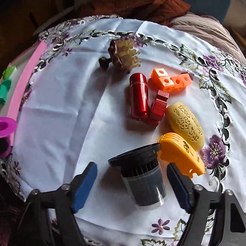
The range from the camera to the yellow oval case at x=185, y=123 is 5 in.
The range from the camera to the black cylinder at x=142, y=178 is 4 in.
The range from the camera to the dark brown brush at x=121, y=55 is 5 in.
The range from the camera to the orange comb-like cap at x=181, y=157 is 5 in.
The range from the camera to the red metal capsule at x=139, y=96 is 6 in.
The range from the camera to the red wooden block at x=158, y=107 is 5 in.
